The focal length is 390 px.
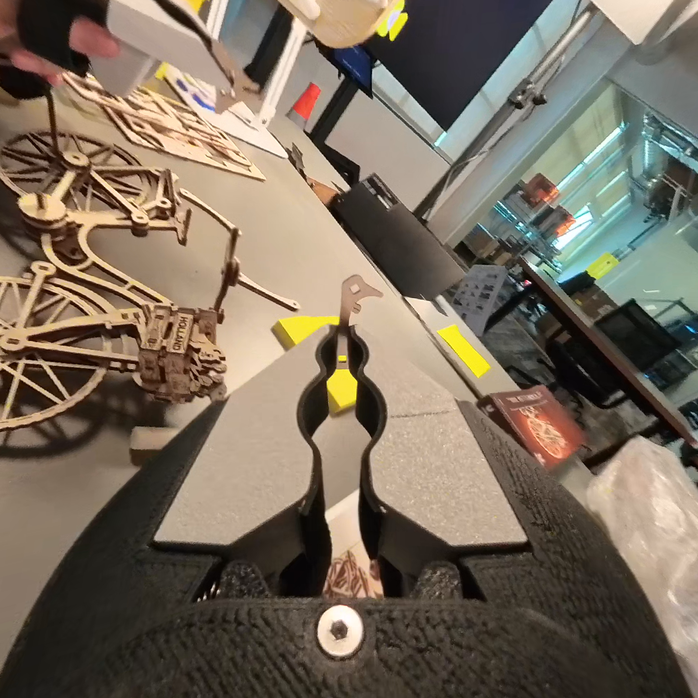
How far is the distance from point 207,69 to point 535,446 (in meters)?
0.412

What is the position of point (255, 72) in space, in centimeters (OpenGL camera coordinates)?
(-36.0, 106.1, -152.7)

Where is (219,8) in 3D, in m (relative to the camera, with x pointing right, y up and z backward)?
(-0.178, 0.466, -0.549)

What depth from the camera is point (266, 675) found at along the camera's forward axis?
4.4cm

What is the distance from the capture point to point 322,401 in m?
0.106

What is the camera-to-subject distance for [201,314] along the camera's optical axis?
162mm

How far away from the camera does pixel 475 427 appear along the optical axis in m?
0.088

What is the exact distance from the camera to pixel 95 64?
0.225 m

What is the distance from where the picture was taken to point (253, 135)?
0.551m

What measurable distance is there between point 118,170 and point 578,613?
0.854 feet

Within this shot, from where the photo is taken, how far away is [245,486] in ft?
0.240

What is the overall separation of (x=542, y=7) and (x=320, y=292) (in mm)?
2319

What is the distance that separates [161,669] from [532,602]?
51mm

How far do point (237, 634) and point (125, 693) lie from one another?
0.043 ft

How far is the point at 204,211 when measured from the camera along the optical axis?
0.324 metres

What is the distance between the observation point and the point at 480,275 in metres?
2.465

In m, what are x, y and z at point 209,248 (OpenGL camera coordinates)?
(-0.104, 0.074, -0.290)
